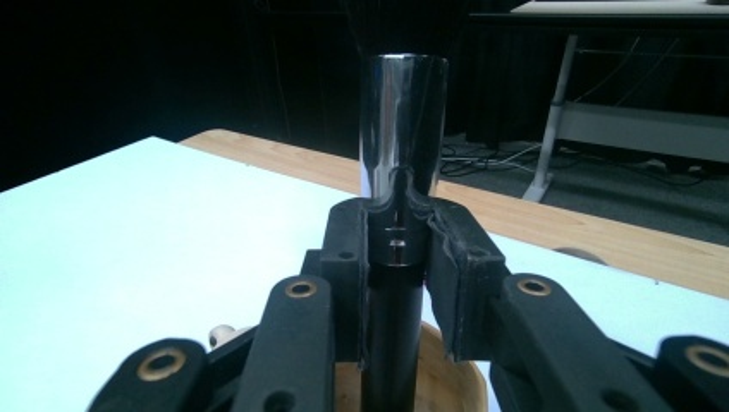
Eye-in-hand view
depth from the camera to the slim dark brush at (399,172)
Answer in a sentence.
The scene depth at the slim dark brush at (399,172) is 85 millimeters.
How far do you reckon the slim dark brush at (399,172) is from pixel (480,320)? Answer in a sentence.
Pixel (480,320) lies at a distance from the slim dark brush at (399,172) of about 36 millimeters.
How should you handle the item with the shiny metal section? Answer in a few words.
Grip it firmly, keeping it upright
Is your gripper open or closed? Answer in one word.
Closed
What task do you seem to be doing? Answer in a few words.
Moving a brush above a wooden bowl
